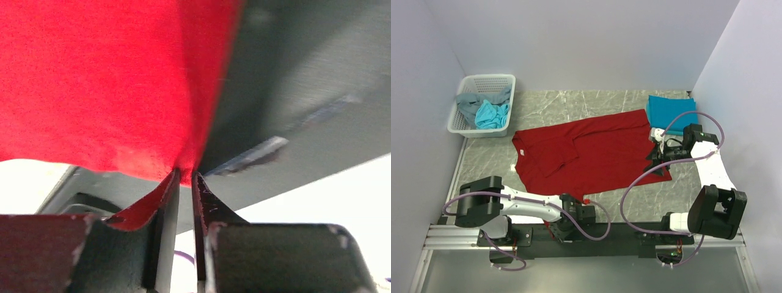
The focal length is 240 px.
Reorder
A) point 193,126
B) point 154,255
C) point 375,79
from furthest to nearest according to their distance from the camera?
point 193,126 > point 375,79 > point 154,255

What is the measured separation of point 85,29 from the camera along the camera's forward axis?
0.265ft

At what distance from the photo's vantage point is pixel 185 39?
82 mm

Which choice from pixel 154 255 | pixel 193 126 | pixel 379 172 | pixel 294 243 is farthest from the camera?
pixel 379 172

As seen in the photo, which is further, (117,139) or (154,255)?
(117,139)

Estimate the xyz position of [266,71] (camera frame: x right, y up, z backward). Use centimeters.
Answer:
(2.7, 2.9, -8.9)

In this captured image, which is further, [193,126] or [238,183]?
[238,183]

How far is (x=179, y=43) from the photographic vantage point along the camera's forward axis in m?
0.083

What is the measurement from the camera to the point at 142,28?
0.079 meters

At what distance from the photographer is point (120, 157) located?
144 mm

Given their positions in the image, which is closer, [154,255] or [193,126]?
[154,255]

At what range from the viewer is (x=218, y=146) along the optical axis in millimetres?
129

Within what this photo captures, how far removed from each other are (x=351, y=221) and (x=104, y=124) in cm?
21.3

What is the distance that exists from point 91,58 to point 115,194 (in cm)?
12.7

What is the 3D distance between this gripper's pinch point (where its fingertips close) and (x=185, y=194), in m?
0.037

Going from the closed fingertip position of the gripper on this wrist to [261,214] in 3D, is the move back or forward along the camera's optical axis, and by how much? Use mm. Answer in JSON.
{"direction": "forward", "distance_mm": 53}

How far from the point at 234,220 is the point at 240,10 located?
6.5 centimetres

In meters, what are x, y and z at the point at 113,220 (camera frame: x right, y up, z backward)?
(-0.025, -0.022, -0.073)

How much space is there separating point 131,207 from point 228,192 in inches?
3.80

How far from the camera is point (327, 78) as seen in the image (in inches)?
3.52

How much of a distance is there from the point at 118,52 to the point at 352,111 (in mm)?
99

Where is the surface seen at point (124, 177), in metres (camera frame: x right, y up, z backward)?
(-0.049, -0.021, -0.168)

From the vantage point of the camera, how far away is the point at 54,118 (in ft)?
0.392

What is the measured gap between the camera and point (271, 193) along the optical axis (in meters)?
0.170

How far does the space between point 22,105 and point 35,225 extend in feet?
0.346

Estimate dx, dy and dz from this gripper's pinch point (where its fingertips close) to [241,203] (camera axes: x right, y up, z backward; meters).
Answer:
(0.043, -0.026, -0.038)

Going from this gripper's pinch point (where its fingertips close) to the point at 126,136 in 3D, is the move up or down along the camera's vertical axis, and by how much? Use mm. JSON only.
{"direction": "up", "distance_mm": 24}
